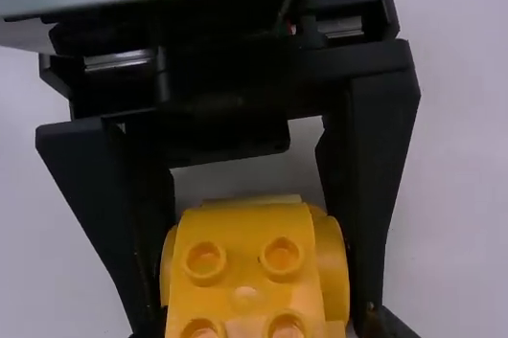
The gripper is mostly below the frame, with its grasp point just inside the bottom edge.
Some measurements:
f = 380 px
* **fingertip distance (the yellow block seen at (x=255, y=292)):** 1.9 cm
